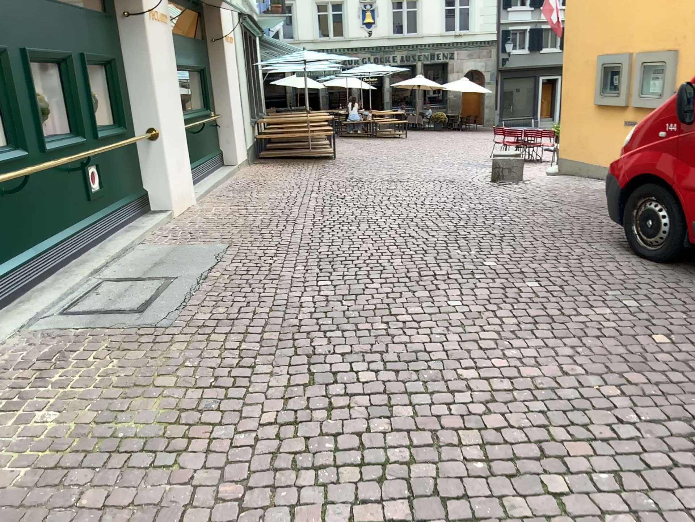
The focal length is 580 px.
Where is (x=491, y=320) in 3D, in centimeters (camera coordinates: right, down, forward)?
(94, 37, 363)

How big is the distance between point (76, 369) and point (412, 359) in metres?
1.84

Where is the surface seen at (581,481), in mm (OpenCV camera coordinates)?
(901, 827, 2174)

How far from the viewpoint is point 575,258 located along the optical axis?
15.7 ft

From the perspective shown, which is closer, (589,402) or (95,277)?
(589,402)

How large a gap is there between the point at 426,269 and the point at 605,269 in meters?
1.39

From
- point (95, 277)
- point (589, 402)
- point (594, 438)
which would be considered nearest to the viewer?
point (594, 438)

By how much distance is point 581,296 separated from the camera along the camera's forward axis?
398 centimetres

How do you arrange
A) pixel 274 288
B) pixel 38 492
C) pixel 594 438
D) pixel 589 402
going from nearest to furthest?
pixel 38 492 < pixel 594 438 < pixel 589 402 < pixel 274 288

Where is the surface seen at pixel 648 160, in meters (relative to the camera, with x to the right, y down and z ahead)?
(2.40, -0.79, 4.52)

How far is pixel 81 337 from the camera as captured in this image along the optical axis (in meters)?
3.55

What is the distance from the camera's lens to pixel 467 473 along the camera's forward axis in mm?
2242

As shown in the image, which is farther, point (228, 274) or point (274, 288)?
point (228, 274)

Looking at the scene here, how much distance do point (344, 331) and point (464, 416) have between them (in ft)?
3.66

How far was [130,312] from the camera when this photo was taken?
3932 mm

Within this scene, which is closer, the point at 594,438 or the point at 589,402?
the point at 594,438

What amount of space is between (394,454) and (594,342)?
1548 millimetres

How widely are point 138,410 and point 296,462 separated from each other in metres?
0.89

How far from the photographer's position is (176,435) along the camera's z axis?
2.57 meters

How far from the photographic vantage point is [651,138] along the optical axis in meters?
4.52

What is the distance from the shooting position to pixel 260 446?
248 centimetres

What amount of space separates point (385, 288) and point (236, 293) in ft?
3.62

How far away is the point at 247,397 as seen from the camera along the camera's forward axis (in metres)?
2.87
